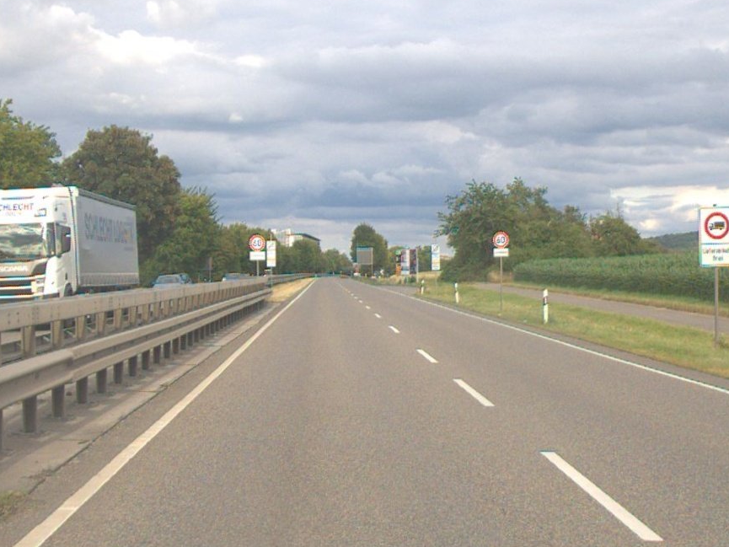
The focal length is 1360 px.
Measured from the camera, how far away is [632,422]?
45.8 ft

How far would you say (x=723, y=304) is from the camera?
160 ft

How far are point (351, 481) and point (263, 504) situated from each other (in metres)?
1.16

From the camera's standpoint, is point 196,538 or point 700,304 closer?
point 196,538

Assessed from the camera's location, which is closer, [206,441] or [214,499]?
[214,499]

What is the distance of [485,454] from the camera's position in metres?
11.4

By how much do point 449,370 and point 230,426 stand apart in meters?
8.15

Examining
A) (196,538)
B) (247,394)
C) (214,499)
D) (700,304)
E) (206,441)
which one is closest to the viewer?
(196,538)

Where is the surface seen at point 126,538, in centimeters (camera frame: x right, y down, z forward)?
(-134, 142, 771)

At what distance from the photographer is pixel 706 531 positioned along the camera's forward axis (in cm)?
808

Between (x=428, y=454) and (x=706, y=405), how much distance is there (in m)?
5.79

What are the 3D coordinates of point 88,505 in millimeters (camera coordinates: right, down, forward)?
(-1768, 1421, 8770)

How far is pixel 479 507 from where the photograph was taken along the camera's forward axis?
8.80 meters

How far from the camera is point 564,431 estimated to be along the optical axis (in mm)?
13244

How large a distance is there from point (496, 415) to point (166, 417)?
3451 millimetres

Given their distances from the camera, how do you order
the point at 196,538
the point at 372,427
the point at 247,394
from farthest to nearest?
the point at 247,394 → the point at 372,427 → the point at 196,538

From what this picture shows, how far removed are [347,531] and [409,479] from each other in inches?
87.4

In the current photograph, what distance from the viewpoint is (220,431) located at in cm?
1286

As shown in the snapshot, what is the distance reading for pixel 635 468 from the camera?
10796 millimetres

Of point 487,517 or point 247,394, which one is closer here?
point 487,517

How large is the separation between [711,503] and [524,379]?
10.3m

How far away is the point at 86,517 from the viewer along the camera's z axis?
832cm

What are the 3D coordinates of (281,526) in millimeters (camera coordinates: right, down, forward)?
(-497, 1439, 8156)
